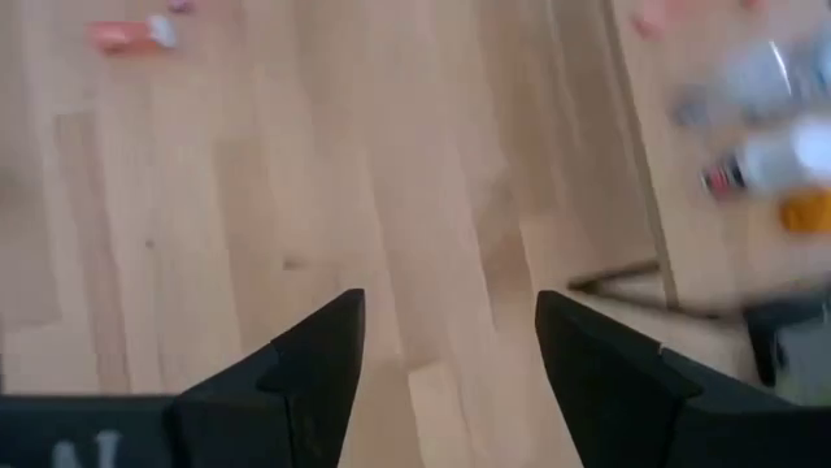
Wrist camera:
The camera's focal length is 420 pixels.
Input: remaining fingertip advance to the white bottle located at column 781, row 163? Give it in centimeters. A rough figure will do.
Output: Approximately 16 centimeters.
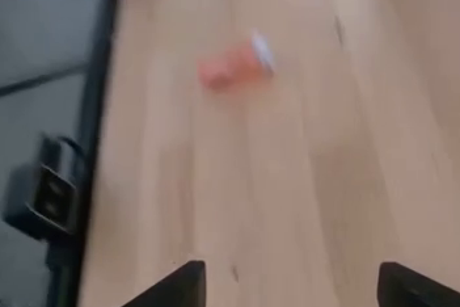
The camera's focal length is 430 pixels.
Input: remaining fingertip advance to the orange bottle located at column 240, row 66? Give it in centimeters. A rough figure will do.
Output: Approximately 30 centimeters.
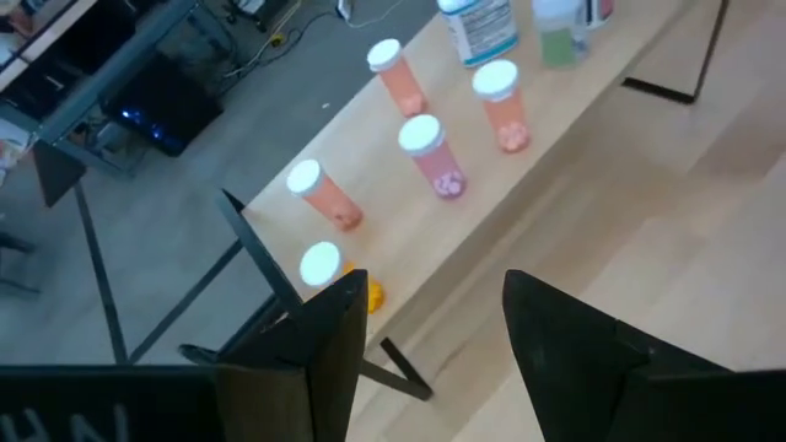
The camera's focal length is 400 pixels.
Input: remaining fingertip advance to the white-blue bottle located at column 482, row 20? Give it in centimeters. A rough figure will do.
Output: Approximately 25 centimeters.
